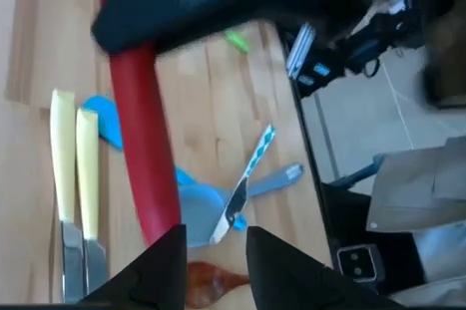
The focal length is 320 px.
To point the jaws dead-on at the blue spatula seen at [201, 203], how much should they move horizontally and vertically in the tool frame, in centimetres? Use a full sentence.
To line the gripper up with the blue spatula seen at [201, 203] in its own frame, it should move 0.1 centimetres right and 7.0 centimetres down.
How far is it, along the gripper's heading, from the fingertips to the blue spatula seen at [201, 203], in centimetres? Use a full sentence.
In the pointing direction, the distance still to close between the jaws and the blue spatula seen at [201, 203] is 18.8 centimetres.
